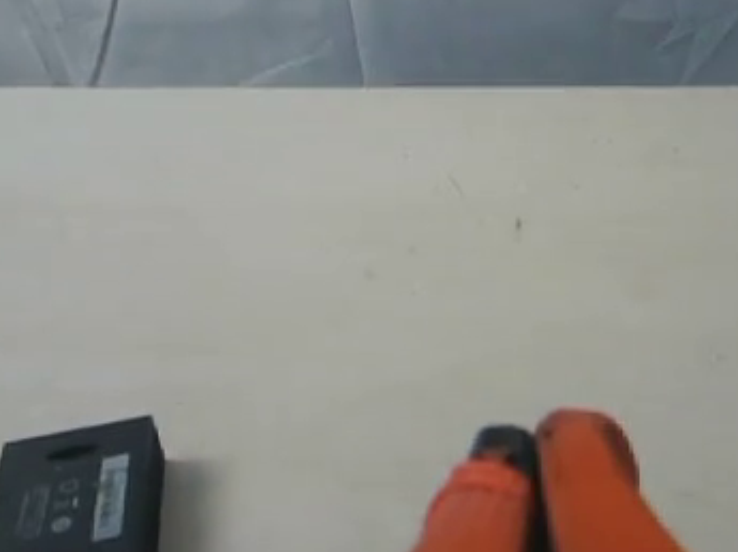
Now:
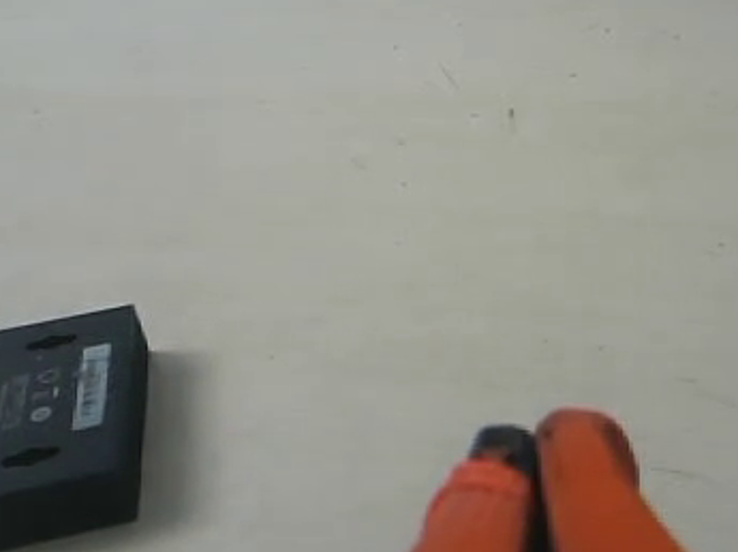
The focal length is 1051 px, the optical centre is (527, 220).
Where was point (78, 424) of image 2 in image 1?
[97, 535]
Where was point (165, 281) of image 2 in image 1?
[181, 388]
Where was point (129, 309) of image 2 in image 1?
[147, 419]
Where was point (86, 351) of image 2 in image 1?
[105, 462]
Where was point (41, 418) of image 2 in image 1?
[62, 528]
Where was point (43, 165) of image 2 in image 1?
[65, 272]
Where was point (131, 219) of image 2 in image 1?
[149, 326]
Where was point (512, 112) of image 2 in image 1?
[518, 222]
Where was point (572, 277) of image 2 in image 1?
[575, 388]
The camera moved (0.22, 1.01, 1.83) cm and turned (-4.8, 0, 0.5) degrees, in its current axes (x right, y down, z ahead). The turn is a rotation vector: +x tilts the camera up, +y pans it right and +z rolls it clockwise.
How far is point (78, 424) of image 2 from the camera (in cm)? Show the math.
Match in image 1: (97, 535)
Lens distortion: small
With the camera's turn undone = (97, 535) rotated by (4.8, 0, -0.5) degrees = (108, 445)
Disparity in x = 108 - 78 = 30 px
Pixels from centre = 108 - 527 = -419 px
Depth = (focal length · move right - pixels from centre · move ahead) / disparity = (1051 · 0.22 - (-419) · 1.83) / 30 = (231.22 - (-766.77)) / 30 = 997.99 / 30 = 33.3 cm
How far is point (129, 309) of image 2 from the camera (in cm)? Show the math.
Match in image 1: (147, 419)
Lens distortion: small
With the camera's turn undone = (147, 419) rotated by (4.8, 0, -0.5) degrees = (153, 332)
Disparity in x = 153 - 129 = 24 px
Pixels from centre = 153 - 527 = -374 px
Depth = (focal length · move right - pixels from centre · move ahead) / disparity = (1051 · 0.22 - (-374) · 1.83) / 24 = (231.22 - (-684.42)) / 24 = 915.64 / 24 = 38.2 cm
